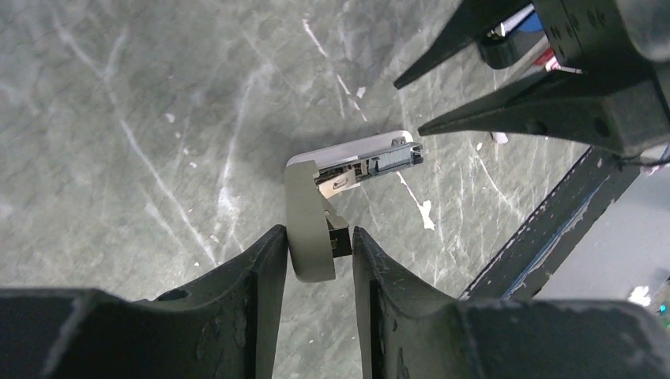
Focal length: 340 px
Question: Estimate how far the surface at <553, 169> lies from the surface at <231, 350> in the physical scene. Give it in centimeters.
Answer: Roughly 42.9 cm.

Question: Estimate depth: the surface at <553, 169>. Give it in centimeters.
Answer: Roughly 39.2 cm.

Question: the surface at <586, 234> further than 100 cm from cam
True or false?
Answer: False.

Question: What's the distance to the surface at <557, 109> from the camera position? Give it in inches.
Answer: Roughly 5.0 in.

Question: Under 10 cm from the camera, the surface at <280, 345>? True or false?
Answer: False.

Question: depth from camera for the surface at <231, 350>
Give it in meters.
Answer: Roughly 0.066 m.

